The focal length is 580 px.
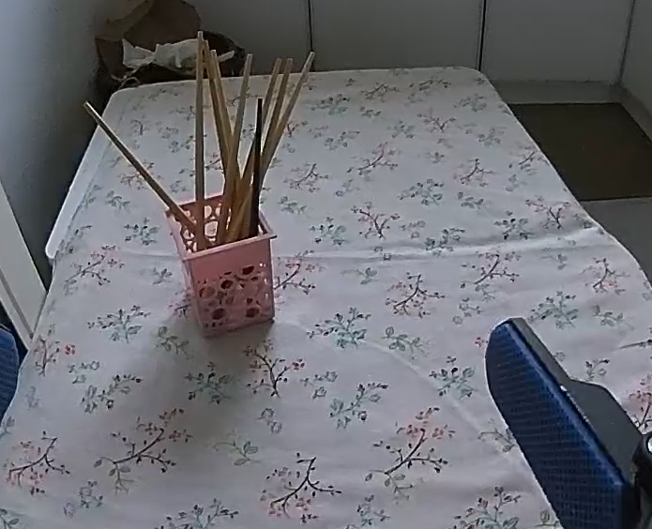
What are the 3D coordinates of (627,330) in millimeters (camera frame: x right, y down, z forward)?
(283, 71, 492)

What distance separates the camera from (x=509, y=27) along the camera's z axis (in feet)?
3.98

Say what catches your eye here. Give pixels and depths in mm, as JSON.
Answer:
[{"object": "flowered table", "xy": [349, 454], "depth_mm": 424}, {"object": "floral tablecloth", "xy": [349, 398], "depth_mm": 461}, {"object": "pink perforated holder", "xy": [229, 275], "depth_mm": 468}]

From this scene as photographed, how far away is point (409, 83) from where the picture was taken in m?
0.82

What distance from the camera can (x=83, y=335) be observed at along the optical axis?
49.4 centimetres

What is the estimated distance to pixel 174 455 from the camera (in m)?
0.42

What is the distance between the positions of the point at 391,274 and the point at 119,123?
0.45 meters

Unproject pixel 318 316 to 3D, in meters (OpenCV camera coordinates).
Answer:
(-0.006, 0.047, 0.526)

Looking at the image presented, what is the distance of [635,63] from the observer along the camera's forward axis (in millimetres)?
1223

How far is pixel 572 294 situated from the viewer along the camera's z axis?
0.53 meters

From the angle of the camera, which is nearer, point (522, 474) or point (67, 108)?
point (522, 474)

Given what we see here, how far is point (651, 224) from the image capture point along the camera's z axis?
1.06 metres

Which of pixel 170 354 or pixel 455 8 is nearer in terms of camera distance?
pixel 170 354

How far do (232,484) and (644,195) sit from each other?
1.10m

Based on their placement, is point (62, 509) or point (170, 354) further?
point (170, 354)

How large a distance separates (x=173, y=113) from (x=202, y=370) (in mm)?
441

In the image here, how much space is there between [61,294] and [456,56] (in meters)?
1.06

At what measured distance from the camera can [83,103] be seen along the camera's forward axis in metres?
0.92
